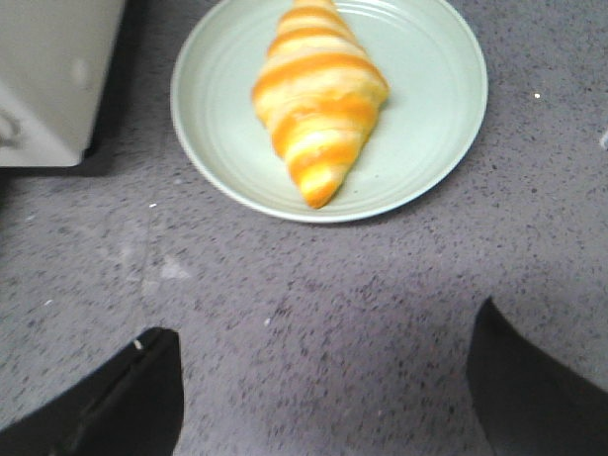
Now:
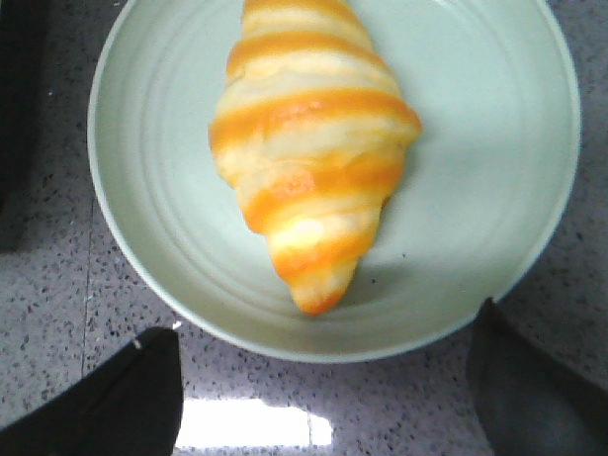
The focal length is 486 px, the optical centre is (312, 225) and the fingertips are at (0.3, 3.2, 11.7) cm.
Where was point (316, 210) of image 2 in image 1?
[320, 126]
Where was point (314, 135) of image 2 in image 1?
[321, 77]
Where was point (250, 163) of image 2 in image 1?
[279, 99]
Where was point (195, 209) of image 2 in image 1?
[237, 145]
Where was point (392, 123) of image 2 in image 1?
[369, 76]
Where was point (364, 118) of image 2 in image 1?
[351, 69]
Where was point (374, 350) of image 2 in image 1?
[356, 214]
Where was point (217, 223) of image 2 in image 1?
[251, 154]
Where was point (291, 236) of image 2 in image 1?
[303, 145]
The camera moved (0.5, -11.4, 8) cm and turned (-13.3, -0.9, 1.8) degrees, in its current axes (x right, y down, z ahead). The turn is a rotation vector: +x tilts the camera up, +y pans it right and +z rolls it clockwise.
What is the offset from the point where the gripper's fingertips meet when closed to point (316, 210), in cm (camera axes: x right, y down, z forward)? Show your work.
Match in image 1: (320, 126)
Lens distortion: small
With the camera's turn undone = (320, 126) rotated by (13.3, 0.9, -1.8) degrees = (323, 0)
Disparity in y = 0 - 210 = -210 px
Pixels from centre = 0 - 225 = -225 px
Depth = (focal length * move down - pixels from centre * move ahead) / disparity = (486 * (-11.4) - (-225) * 8) / (-210) = (-5540.4 - (-1800)) / (-210) = -3740.4 / (-210) = 17.8 cm
Right of the camera = (x - centre x) * depth / focal length = (316 - 312) * 17.8 / 486 = 0.1 cm
Down from the camera = (y - centre y) * depth / focal length = (210 - 225) * 17.8 / 486 = -0.5 cm
Offset = (right, down, depth) - fingertips = (0.1, -0.5, 17.8) - (0.3, 3.2, 11.7) = (-0.2, -3.7, 6.1) cm
Between the fingers? no
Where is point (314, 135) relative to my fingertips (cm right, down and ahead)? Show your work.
Match in image 1: (321, 77)
Lens distortion: small
With the camera's turn undone = (321, 77) rotated by (13.3, 0.9, -1.8) degrees = (323, -59)
Disparity in y = -59 - 135 = -194 px
Pixels from centre = -59 - 225 = -284 px
Depth = (focal length * move down - pixels from centre * move ahead) / disparity = (486 * (-11.4) - (-284) * 8) / (-194) = (-5540.4 - (-2272)) / (-194) = -3268.4 / (-194) = 16.8 cm
Right of the camera = (x - centre x) * depth / focal length = (314 - 312) * 16.8 / 486 = 0.1 cm
Down from the camera = (y - centre y) * depth / focal length = (135 - 225) * 16.8 / 486 = -3.1 cm
Offset = (right, down, depth) - fingertips = (0.1, -3.1, 16.8) - (0.3, 3.2, 11.7) = (-0.2, -6.3, 5.1) cm
Between the fingers? no
